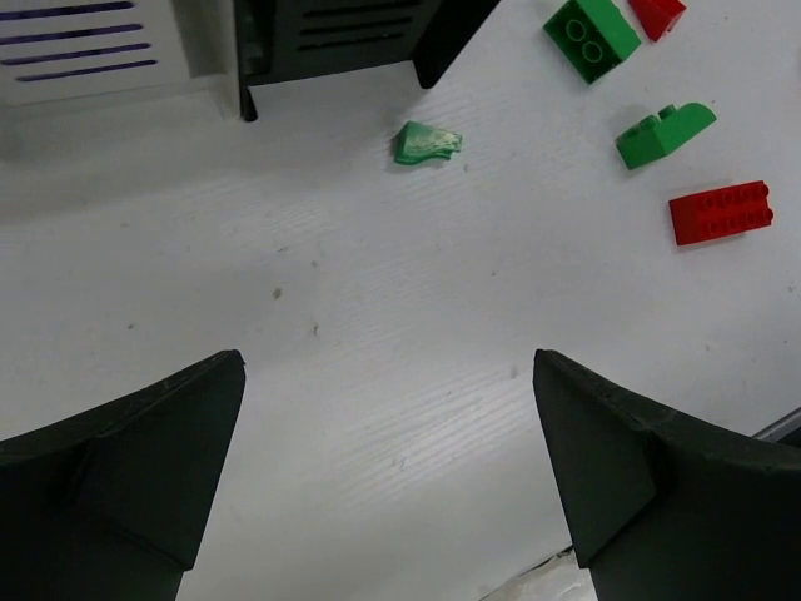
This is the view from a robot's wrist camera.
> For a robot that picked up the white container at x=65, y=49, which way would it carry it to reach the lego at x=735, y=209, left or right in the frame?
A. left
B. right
B
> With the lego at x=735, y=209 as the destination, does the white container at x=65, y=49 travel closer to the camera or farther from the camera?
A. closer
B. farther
B
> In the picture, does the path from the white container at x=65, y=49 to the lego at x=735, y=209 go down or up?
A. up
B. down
B
